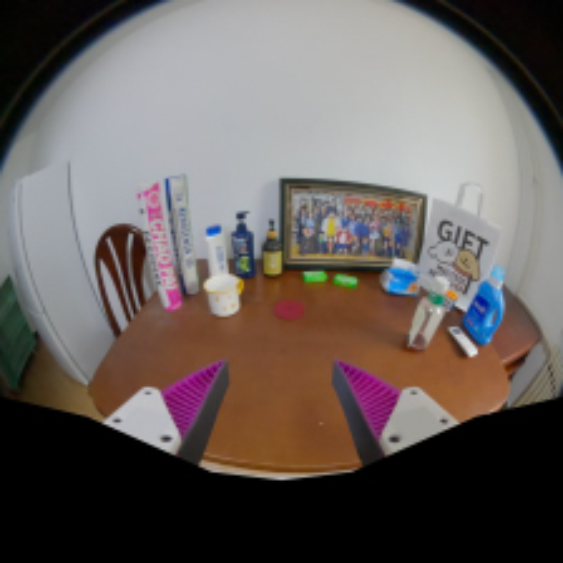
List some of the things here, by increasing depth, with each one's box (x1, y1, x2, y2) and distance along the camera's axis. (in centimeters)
1. clear plastic bottle: [407, 276, 450, 349]; 42.0 cm
2. pink cylindrical tube: [138, 183, 181, 312]; 53.0 cm
3. red round coaster: [274, 302, 304, 319]; 63.3 cm
4. white mug: [204, 274, 244, 317]; 64.3 cm
5. blue tissue pack: [380, 264, 420, 297]; 68.1 cm
6. dark blue pump bottle: [231, 211, 256, 279]; 71.4 cm
7. green small box: [334, 274, 357, 289]; 74.4 cm
8. framed group photo: [279, 178, 427, 271]; 78.7 cm
9. brown wooden chair: [96, 224, 146, 337]; 79.1 cm

